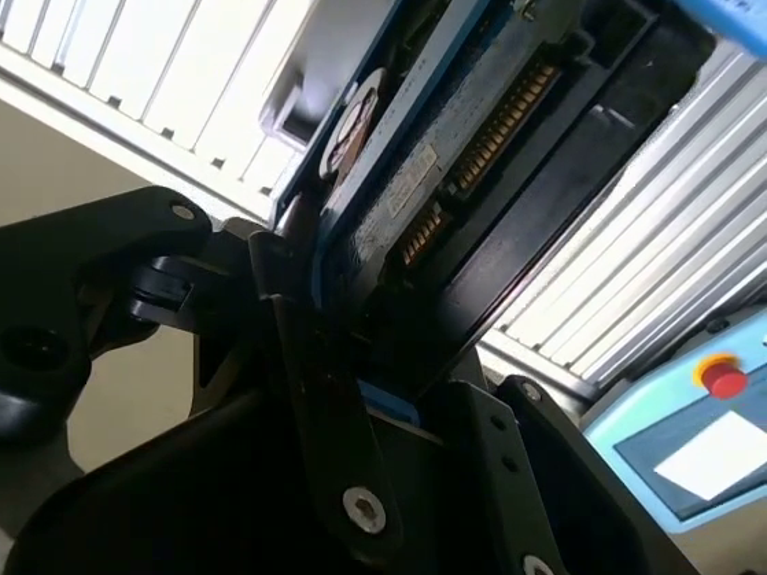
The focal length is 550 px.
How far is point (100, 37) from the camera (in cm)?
35.5
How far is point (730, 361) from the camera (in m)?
0.44
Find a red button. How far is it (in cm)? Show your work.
Location: (726, 380)
Endpoints: (725, 362), (725, 398)
Span in pixels = 398 - 362 = 36 px
Real span ~ 2.9 cm
Distance from the camera = focal length * real span / span in pixels = 550 * 2.9 / 36 = 44.3 cm
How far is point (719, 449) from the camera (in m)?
0.50
